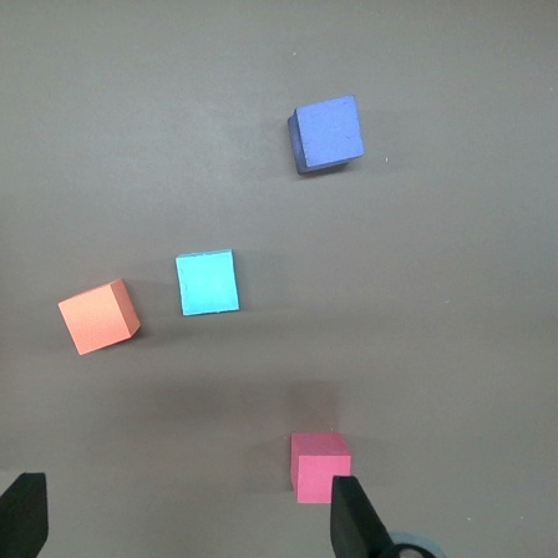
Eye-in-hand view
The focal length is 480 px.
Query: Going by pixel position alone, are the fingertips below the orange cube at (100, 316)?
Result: yes
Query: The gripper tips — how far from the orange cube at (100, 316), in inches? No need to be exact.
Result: 14
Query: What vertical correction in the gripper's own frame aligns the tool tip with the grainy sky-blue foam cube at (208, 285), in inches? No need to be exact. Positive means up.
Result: 2
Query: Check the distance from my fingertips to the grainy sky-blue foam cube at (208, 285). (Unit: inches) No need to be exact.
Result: 13
